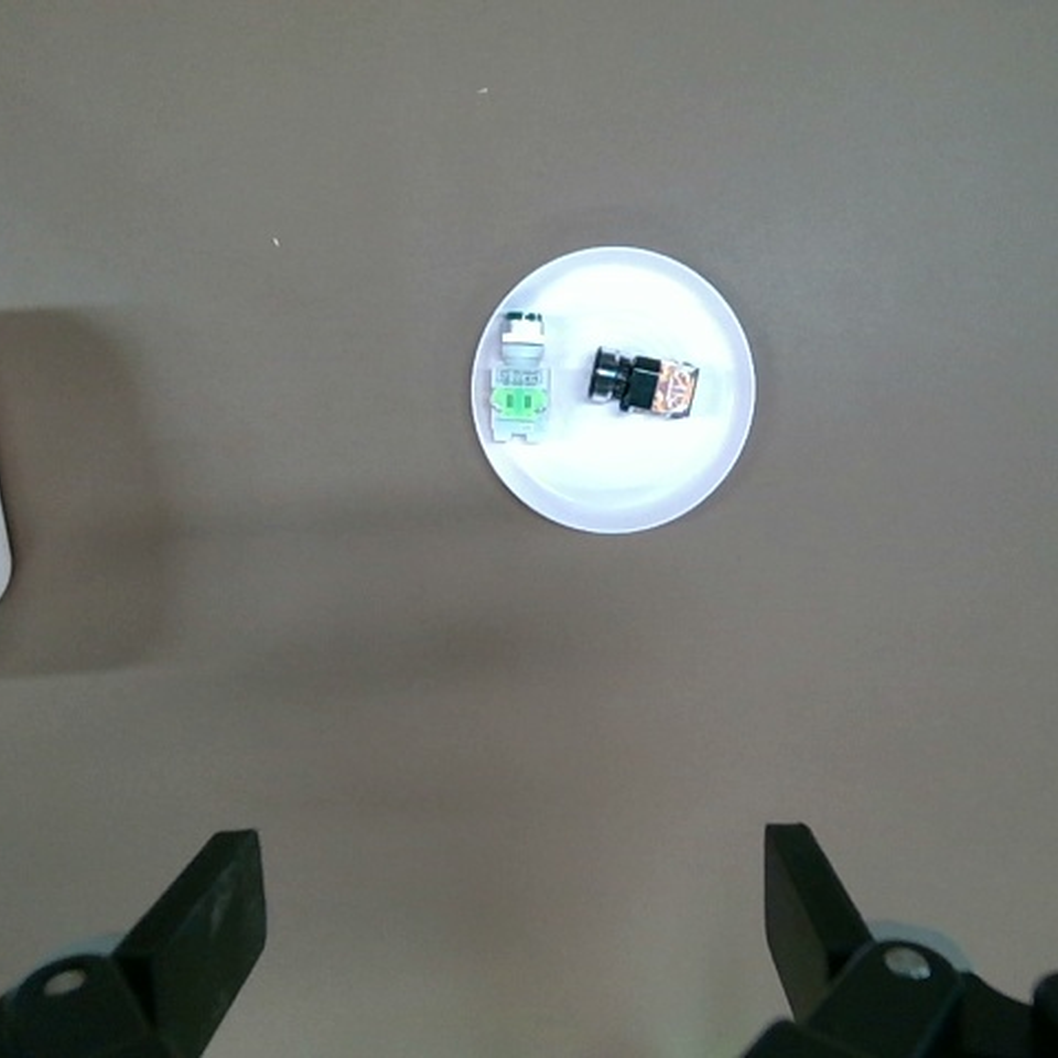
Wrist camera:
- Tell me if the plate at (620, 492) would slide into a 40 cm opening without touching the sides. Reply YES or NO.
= YES.
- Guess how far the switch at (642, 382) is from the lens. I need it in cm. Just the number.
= 55.1
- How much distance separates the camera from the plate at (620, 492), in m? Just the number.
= 0.583
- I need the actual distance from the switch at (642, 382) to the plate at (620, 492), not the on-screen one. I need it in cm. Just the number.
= 7.7
